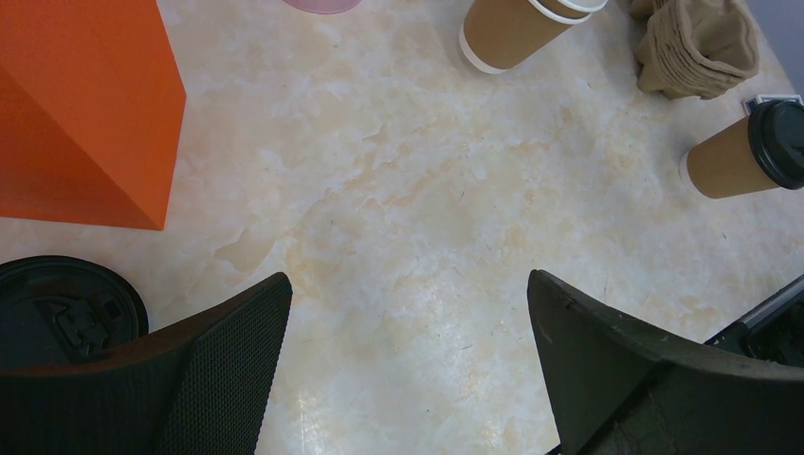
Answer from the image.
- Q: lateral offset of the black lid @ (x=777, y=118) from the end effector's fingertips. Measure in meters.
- Right: 0.351 meters.
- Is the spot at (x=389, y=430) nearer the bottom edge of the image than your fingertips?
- Yes.
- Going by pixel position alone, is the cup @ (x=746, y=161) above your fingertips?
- Yes.
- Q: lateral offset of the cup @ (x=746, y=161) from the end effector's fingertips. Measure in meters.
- Right: 0.332 meters.
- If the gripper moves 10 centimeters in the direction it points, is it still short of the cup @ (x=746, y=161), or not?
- Yes.
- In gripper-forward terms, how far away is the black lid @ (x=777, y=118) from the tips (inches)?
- 9.8 inches.
